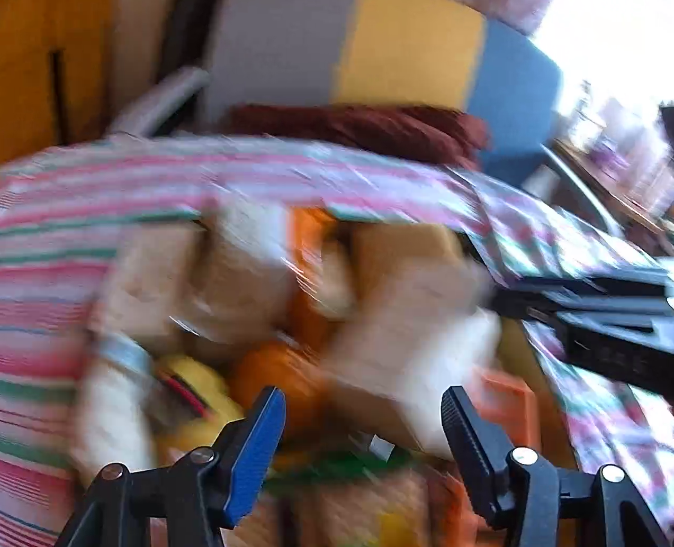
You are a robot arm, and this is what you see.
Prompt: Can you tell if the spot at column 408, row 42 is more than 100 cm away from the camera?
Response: no

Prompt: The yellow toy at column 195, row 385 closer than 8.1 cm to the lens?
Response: no

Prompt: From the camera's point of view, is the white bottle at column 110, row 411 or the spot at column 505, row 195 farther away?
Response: the spot at column 505, row 195

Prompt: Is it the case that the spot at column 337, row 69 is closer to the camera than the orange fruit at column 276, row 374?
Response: no

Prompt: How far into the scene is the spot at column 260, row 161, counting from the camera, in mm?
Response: 368 mm

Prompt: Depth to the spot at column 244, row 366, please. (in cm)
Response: 15.7 cm

